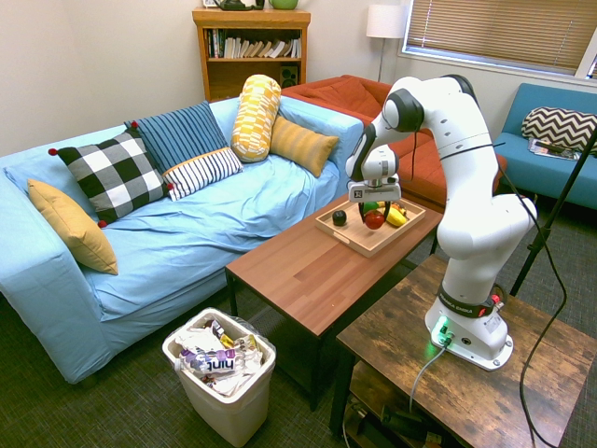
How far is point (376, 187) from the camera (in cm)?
139.4
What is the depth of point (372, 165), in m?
1.240
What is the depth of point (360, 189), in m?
1.419
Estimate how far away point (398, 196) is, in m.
1.415
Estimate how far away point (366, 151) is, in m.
1.153
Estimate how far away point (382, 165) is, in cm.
124.4
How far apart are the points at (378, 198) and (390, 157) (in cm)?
21.7
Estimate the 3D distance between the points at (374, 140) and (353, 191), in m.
0.341
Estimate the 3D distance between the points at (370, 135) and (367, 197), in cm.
36.0
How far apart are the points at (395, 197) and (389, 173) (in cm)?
18.2
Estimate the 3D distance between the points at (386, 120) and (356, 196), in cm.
41.5
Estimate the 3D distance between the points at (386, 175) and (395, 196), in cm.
17.6
